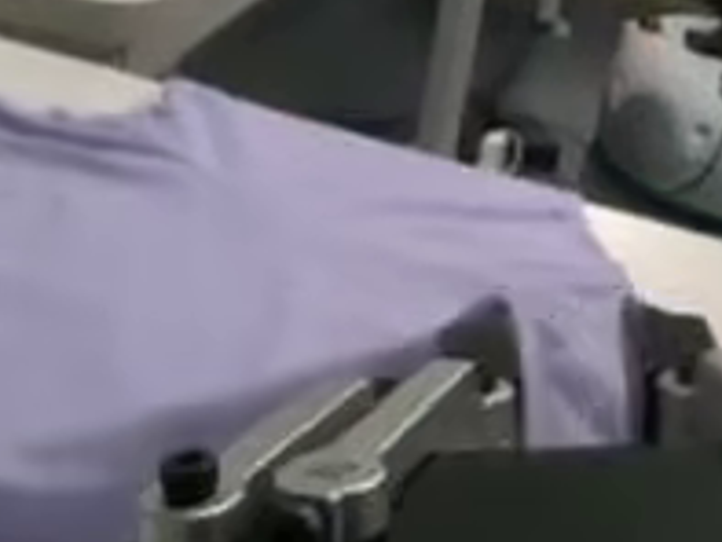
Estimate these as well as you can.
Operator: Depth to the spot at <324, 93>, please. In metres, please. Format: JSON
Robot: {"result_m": 2.431}
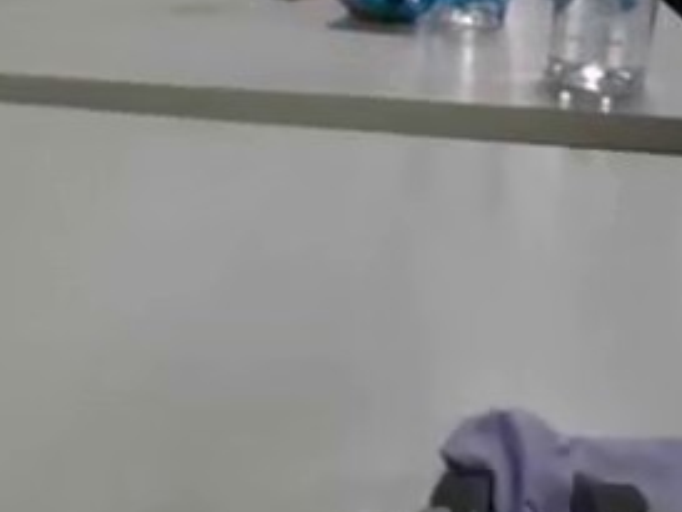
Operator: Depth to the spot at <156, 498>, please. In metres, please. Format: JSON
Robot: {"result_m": 0.227}
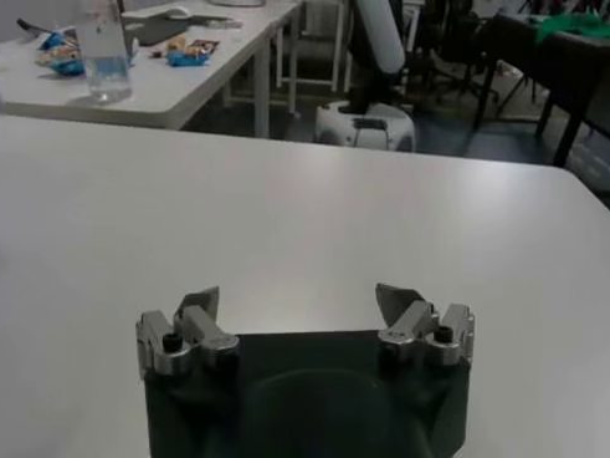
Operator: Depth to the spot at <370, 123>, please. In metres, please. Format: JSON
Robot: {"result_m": 2.191}
